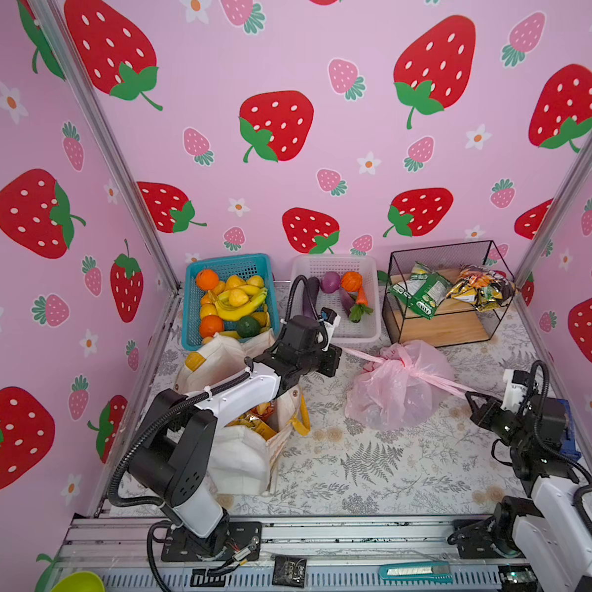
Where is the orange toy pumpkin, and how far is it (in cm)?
(351, 280), 116.3 cm
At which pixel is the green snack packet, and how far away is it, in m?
(424, 290), 0.939 m
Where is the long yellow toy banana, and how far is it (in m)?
(224, 305), 1.117 m
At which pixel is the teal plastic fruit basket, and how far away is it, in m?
(263, 267), 1.177 m
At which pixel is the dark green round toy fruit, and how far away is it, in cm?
(246, 326), 101.8 cm
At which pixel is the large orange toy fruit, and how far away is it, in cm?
(211, 323), 106.2 cm
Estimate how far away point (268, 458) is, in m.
0.731
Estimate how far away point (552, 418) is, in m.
0.632
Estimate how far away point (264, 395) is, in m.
0.627
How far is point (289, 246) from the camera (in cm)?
117.2
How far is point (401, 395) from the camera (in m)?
0.819
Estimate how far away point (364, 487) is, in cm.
82.7
